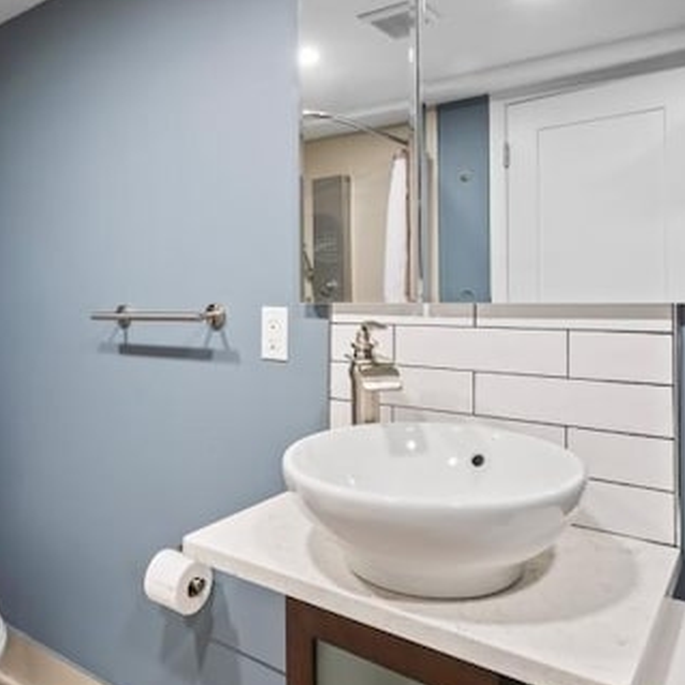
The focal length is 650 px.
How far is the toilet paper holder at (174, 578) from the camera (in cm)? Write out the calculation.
Edges: (146, 566), (209, 598)
Real size ≈ 16.6 cm
Size in pixels = √((209 − 146)² + (598 − 566)²) = 71 px
Depth = focal length × real size ÷ size in pixels = 650 × 16.6 ÷ 71 = 152.0 cm
